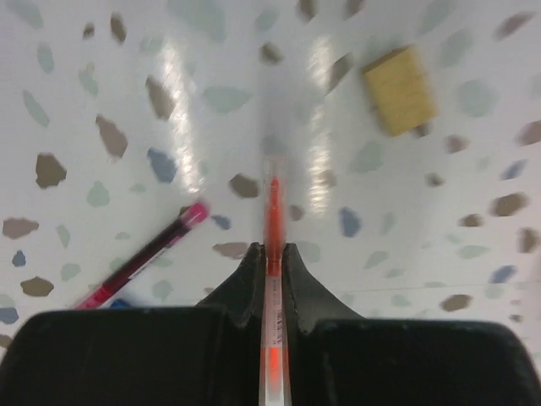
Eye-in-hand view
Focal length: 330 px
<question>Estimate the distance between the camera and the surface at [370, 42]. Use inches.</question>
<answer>5.7</answer>
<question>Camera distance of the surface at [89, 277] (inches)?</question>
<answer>7.6</answer>
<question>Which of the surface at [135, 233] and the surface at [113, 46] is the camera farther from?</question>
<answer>surface at [135, 233]</answer>
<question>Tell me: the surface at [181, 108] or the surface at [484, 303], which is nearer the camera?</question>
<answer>surface at [181, 108]</answer>
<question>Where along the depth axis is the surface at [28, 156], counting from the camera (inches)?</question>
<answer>6.3</answer>
